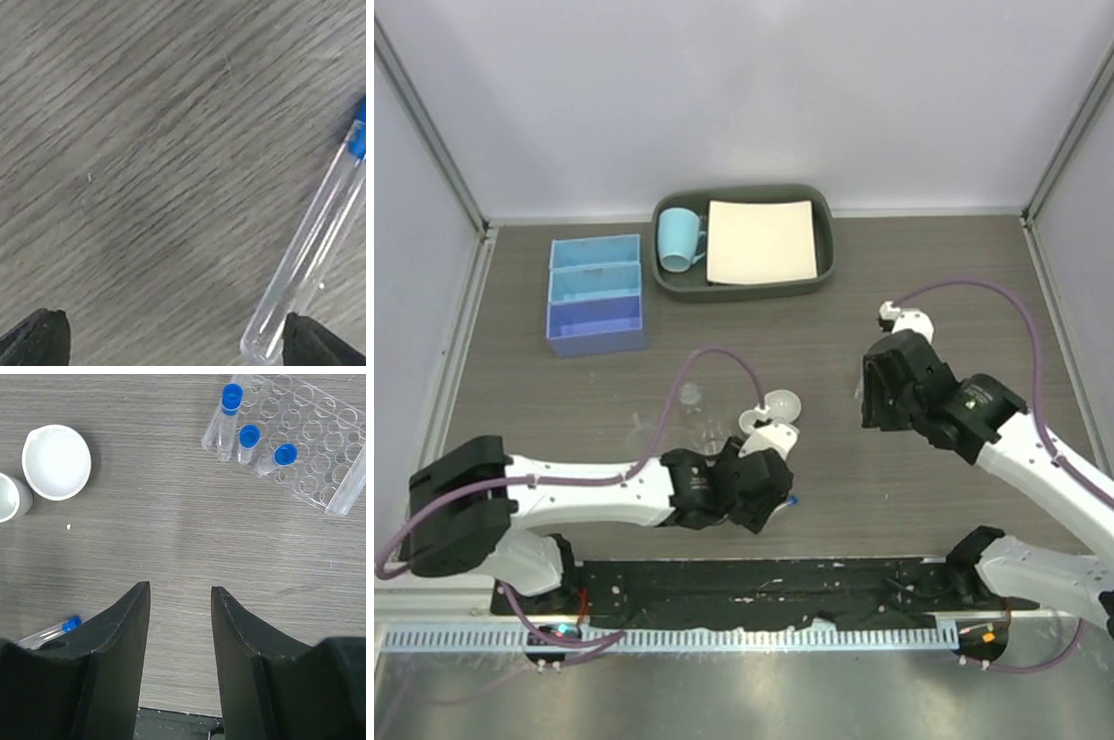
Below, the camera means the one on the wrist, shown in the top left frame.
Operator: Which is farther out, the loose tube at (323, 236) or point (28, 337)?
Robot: The loose tube at (323, 236)
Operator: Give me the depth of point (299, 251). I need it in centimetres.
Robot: ~17.8 cm
